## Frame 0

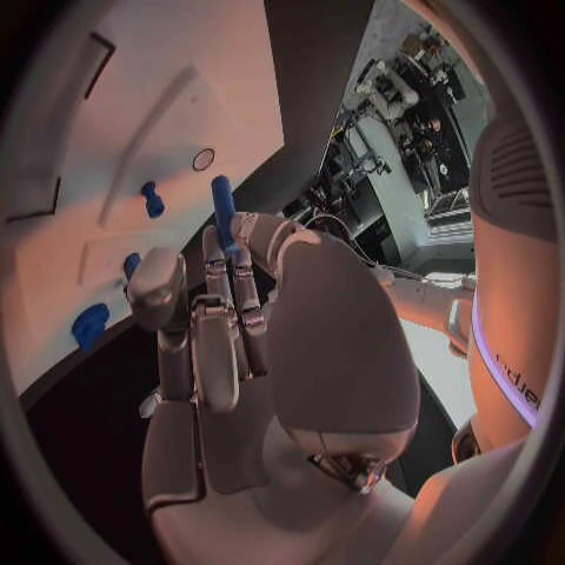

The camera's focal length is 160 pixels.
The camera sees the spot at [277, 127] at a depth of 0.149 m.
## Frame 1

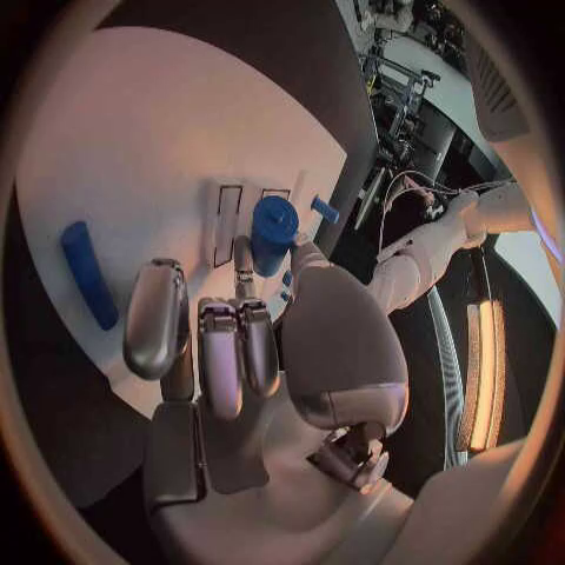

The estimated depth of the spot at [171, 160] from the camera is 0.065 m.
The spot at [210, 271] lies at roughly 0.136 m from the camera.
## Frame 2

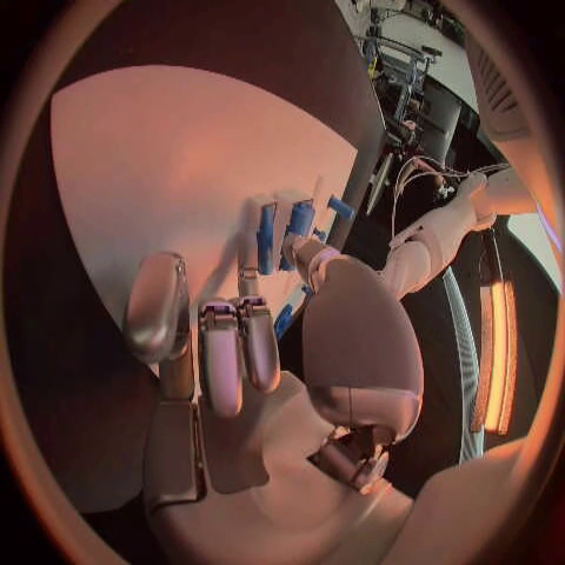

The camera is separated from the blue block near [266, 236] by 0.127 m.
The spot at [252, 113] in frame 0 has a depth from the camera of 0.109 m.
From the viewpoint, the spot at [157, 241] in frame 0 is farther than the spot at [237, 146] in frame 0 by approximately 0.026 m.
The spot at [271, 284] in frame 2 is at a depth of 0.223 m.
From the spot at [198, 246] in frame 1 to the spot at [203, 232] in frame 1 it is 0.010 m.
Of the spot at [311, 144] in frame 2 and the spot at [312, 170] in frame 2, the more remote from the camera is the spot at [312, 170] in frame 2.
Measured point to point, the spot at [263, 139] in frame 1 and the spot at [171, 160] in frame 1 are 0.071 m apart.
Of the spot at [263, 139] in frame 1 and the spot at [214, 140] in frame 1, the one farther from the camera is the spot at [263, 139] in frame 1.
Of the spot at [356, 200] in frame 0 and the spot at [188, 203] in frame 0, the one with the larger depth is the spot at [356, 200] in frame 0.
